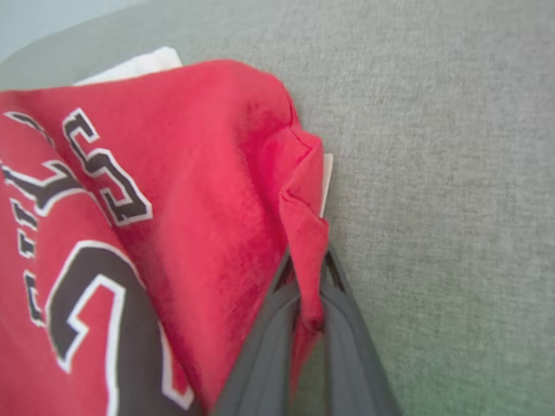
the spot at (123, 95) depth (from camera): 0.133 metres
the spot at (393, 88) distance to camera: 0.119 metres
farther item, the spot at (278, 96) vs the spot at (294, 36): The spot at (294, 36)
